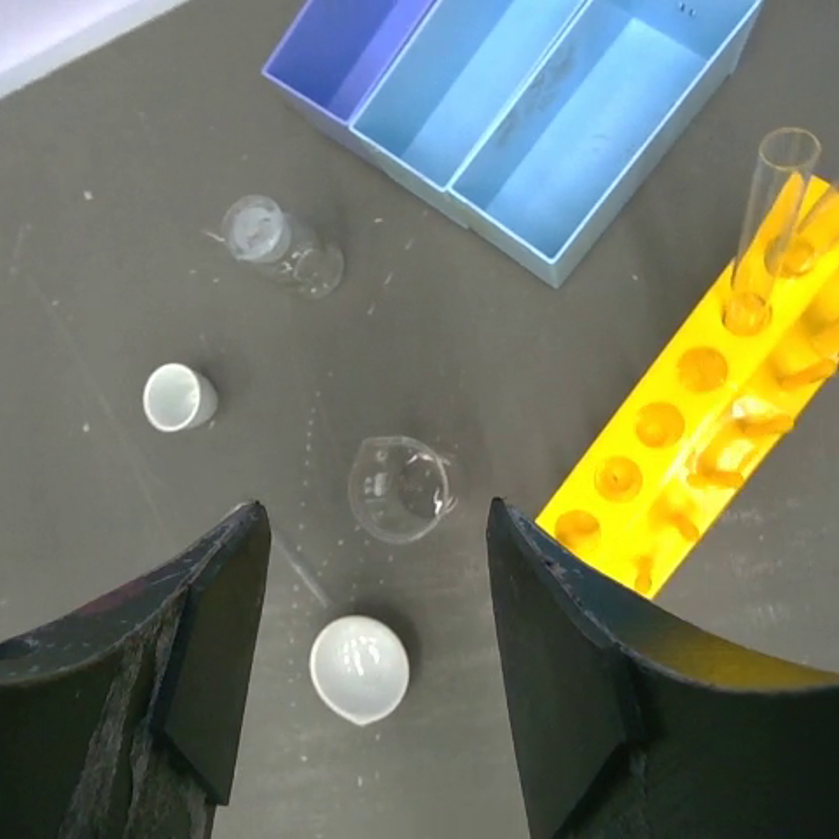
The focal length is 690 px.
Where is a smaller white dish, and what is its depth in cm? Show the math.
Pixel: (357, 659)
Edges: (323, 631), (397, 705)
Apparent size = sqrt((397 - 323)^2 + (705 - 631)^2) = 105 px
True size ≈ 6.5 cm
Distance = focal length * true size / apparent size = 690 * 6.5 / 105 = 42.7 cm
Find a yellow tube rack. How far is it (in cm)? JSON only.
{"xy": [719, 397], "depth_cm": 31.3}
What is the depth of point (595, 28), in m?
0.386
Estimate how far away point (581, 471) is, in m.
0.331
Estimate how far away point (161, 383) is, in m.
0.472
